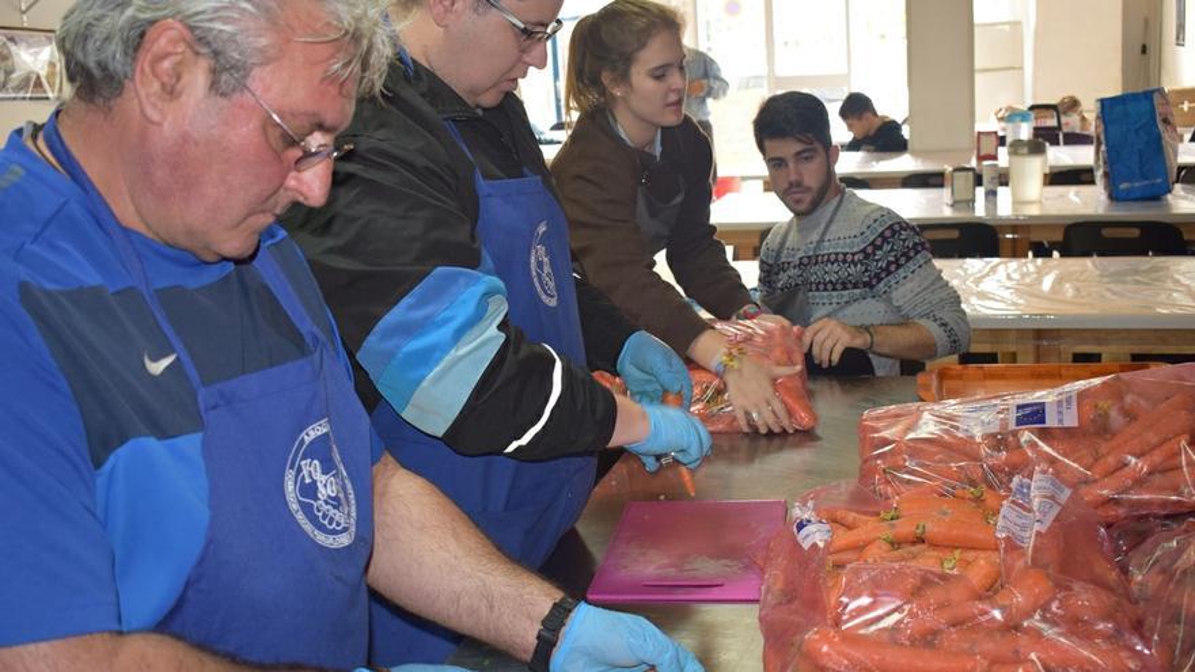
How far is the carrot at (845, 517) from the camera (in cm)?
163.4
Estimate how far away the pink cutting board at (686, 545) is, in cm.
174.9
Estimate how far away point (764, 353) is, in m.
2.395
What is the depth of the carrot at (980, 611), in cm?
133.2
